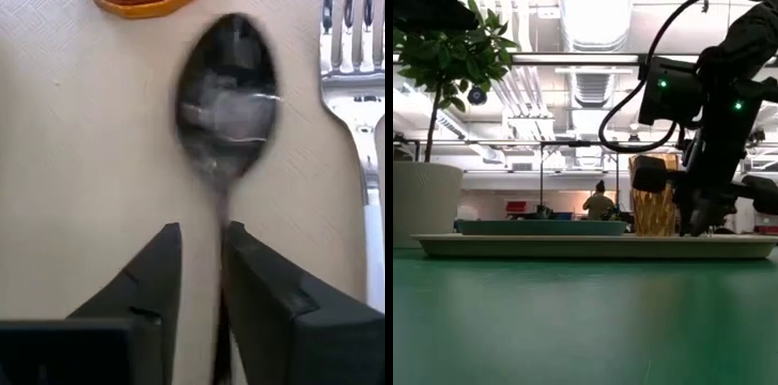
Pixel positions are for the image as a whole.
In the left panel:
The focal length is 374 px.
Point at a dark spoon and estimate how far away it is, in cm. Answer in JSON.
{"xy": [228, 91], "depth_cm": 12.5}
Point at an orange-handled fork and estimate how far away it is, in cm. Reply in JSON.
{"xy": [360, 104], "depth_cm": 12.8}
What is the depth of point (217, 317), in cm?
12.2
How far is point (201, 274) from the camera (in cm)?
12.6
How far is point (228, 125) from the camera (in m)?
0.124
